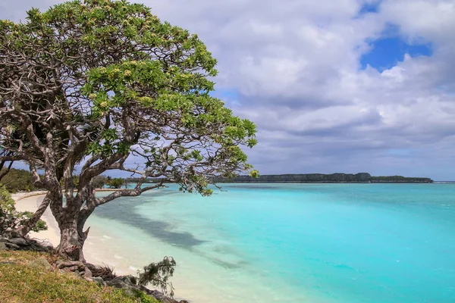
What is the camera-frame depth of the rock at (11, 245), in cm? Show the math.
Opposite edges: (3, 244), (20, 246)
Real span across the line of sight: about 35.7 cm
Span in the image = sqrt((20 - 3)^2 + (246 - 244)^2) = 17 px
Focal length: about 310 px
Distance = focal length * real span / span in the image = 310 * 35.7 / 17 = 651.0 cm
